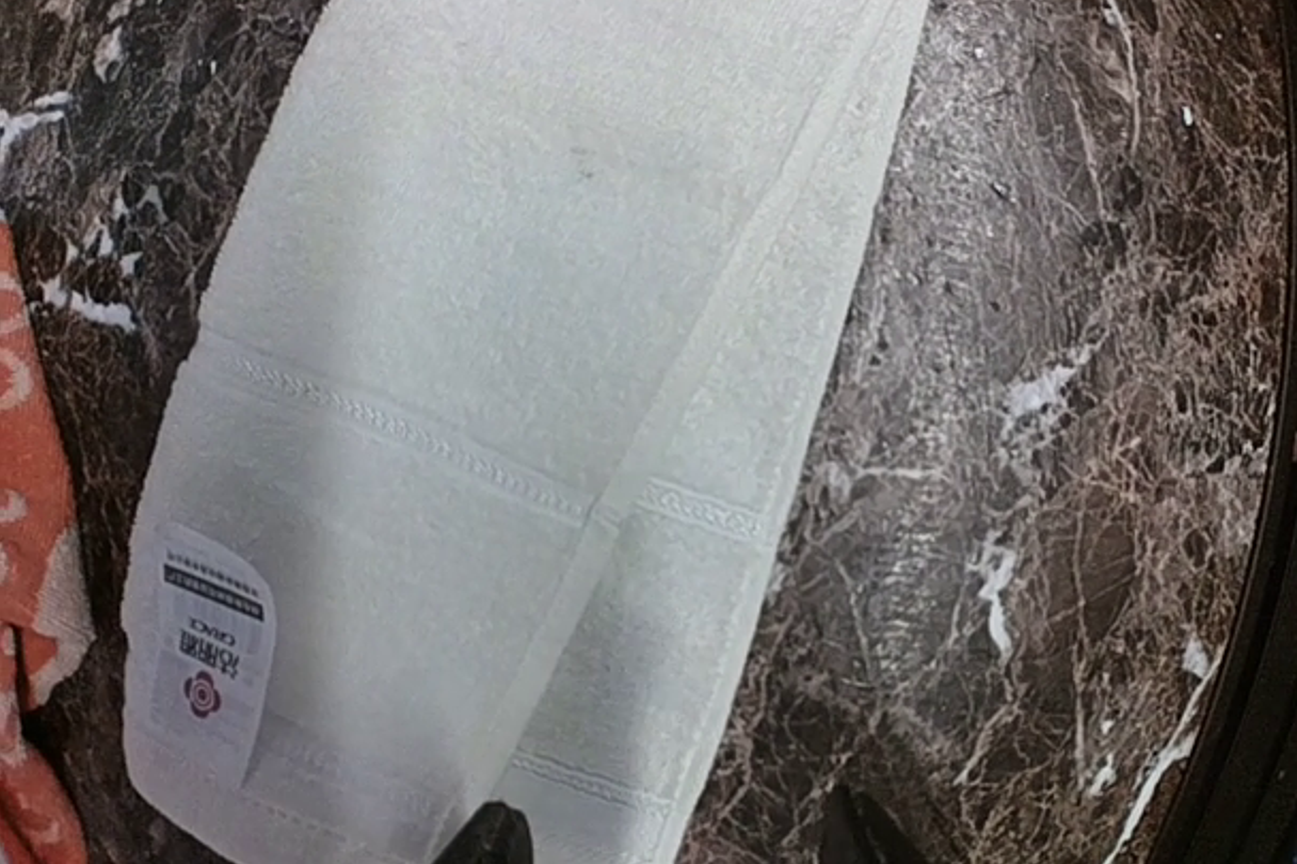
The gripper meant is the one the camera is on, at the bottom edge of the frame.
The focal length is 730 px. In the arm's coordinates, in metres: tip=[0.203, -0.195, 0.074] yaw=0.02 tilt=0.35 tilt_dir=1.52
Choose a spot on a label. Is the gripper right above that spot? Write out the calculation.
Label: at (216, 606)
Spot straight below the gripper: (668, 675)
Gap right in the image ~ -0.095 m
Gap up in the image ~ 0.019 m
Image right, in the arm's axes = (cos(yaw), sin(yaw)) = (cos(0.02), sin(0.02)) = (1.000, 0.020)
Image up, in the arm's axes = (-sin(yaw), cos(yaw)) = (-0.020, 1.000)
Move = gap right * image right + gap up * image up = -0.095 * (1.000, 0.020) + 0.019 * (-0.020, 1.000) = (-0.095, 0.017) m
Target = tip + move = (0.203, -0.195) + (-0.095, 0.017) = (0.108, -0.178) m
Length of the move = sqrt((-0.095)**2 + 0.017**2) = 0.097 m
Lined up (within 0.02 m)? 0.097 >= 0.02, so no
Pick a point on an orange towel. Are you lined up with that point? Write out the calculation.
Orange towel: at (41, 589)
Spot straight below the gripper: (668, 675)
Gap right in the image ~ -0.151 m
Gap up in the image ~ 0.019 m
Image right, in the arm's axes = (cos(yaw), sin(yaw)) = (cos(0.02), sin(0.02)) = (1.000, 0.020)
Image up, in the arm's axes = (-sin(yaw), cos(yaw)) = (-0.020, 1.000)
Move = gap right * image right + gap up * image up = -0.151 * (1.000, 0.020) + 0.019 * (-0.020, 1.000) = (-0.151, 0.016) m
Target = tip + move = (0.203, -0.195) + (-0.151, 0.016) = (0.052, -0.179) m
Length of the move = sqrt((-0.151)**2 + 0.016**2) = 0.152 m
Lined up (within 0.02 m)? 0.152 >= 0.02, so no
